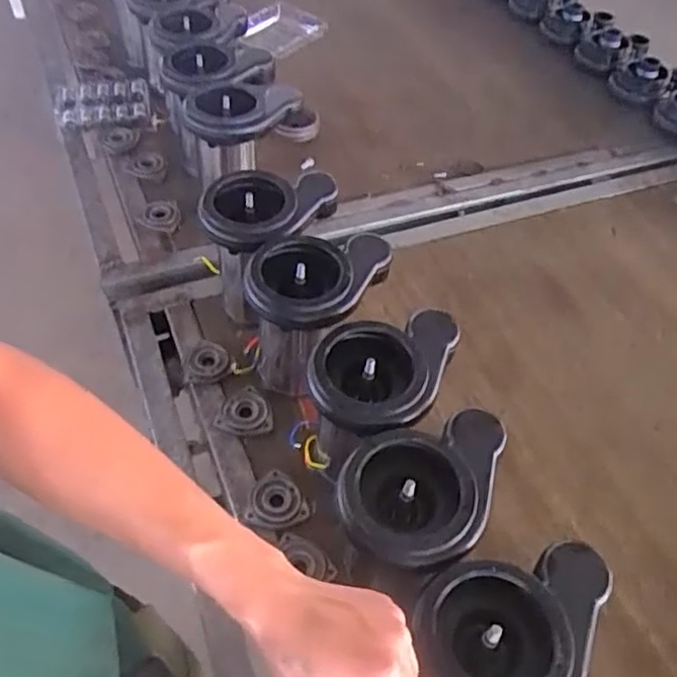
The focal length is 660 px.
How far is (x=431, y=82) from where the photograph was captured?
147.5cm

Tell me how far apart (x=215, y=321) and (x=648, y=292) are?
0.653 m

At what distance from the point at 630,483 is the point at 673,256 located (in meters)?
0.458

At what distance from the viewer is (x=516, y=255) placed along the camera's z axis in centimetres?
103.0

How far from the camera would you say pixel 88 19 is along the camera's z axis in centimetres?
143.9

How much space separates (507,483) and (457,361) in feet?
0.631

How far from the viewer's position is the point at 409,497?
565 millimetres

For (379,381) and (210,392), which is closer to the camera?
(379,381)

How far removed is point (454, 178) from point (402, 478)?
718 millimetres

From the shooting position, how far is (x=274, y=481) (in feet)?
2.427

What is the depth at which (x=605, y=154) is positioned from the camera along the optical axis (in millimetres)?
1240

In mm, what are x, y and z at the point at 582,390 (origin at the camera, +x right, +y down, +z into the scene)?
(326, 69, 880)

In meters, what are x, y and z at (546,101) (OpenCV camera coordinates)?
(0.434, -0.493, 1.369)

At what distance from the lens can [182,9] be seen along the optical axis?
1.091 m

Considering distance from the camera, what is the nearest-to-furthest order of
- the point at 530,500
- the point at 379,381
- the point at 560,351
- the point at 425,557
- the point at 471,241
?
the point at 425,557
the point at 379,381
the point at 530,500
the point at 560,351
the point at 471,241

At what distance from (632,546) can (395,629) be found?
1.423ft

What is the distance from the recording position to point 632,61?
4.579 feet

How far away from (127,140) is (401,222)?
49.0 cm

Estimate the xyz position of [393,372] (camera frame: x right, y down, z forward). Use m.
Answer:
(0.057, 0.036, 0.685)

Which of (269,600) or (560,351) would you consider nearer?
(269,600)

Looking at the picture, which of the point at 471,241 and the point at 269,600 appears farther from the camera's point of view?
the point at 471,241

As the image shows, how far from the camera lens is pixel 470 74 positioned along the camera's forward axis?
141.6 cm

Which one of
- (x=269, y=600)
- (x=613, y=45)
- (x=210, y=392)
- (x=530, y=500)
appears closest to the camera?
(x=269, y=600)
